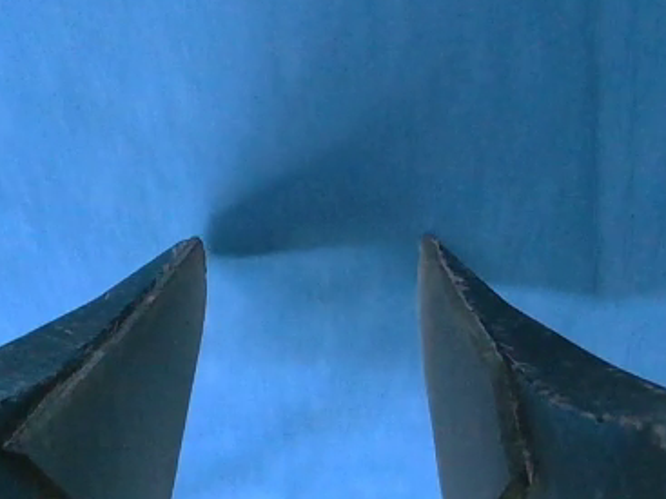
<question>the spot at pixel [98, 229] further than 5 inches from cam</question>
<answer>Yes</answer>
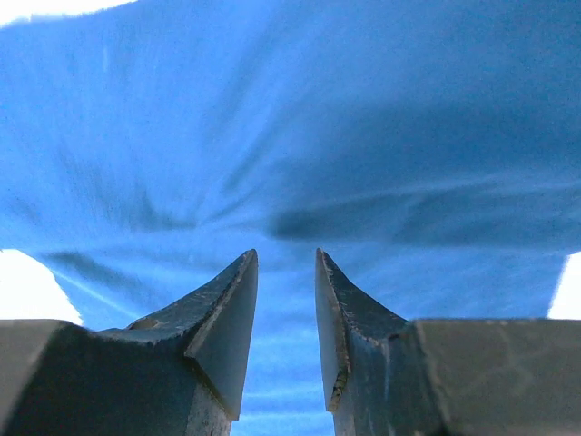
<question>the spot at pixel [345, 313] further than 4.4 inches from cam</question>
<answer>No</answer>
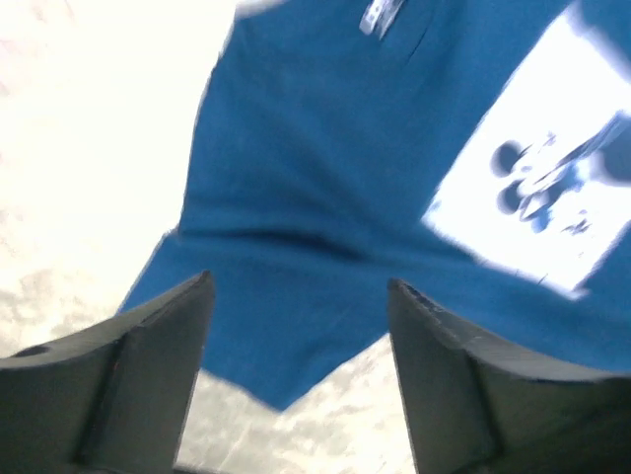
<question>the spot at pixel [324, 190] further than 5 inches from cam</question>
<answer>Yes</answer>
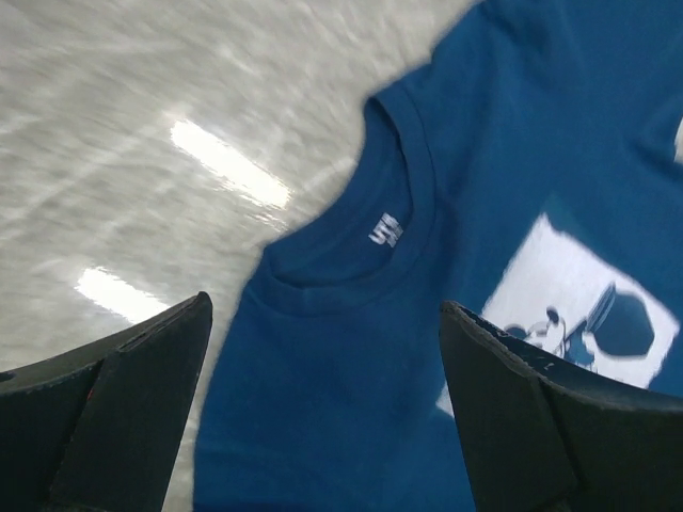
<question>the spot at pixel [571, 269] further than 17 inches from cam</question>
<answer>No</answer>
